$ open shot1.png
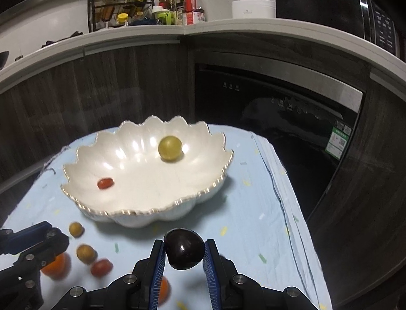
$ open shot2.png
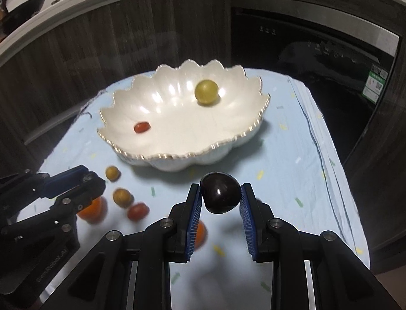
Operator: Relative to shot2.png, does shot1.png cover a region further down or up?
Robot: Up.
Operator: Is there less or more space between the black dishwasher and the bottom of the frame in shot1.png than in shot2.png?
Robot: Less.
